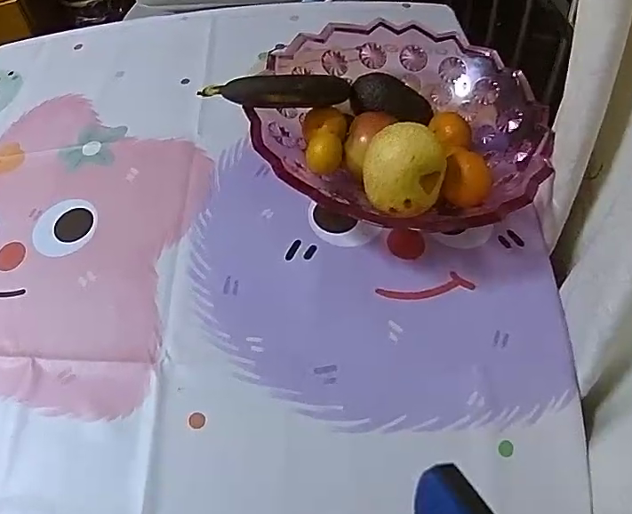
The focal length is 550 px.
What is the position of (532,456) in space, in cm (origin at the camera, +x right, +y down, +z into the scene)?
(16.8, 14.1, 36.6)

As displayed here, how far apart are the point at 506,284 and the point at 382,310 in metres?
0.113

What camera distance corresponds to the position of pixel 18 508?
336 mm

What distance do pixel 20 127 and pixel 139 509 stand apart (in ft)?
1.546

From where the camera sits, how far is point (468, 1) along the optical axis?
93.4 cm

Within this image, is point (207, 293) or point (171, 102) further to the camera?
point (171, 102)

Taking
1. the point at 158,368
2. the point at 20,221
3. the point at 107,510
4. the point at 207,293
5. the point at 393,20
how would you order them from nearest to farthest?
the point at 107,510
the point at 158,368
the point at 207,293
the point at 20,221
the point at 393,20

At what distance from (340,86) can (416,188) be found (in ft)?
0.471

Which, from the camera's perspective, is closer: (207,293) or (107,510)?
(107,510)

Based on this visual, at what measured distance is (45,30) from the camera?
4.910 ft

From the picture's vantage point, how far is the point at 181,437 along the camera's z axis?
0.373 meters

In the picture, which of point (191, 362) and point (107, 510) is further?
point (191, 362)

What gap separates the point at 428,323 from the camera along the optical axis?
42.6cm

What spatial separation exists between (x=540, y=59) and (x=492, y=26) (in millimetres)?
194

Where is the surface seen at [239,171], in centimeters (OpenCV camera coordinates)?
(-7.1, -8.3, 51.6)

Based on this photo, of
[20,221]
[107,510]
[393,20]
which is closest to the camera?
[107,510]

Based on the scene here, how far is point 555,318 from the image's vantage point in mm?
429

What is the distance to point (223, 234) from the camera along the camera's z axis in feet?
1.557

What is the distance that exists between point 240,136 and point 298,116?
0.068m

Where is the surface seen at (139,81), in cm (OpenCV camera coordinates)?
(-20.2, -21.4, 60.4)

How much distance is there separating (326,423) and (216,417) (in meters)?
0.081

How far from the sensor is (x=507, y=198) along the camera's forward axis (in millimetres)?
415

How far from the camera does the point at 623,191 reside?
1.125 ft
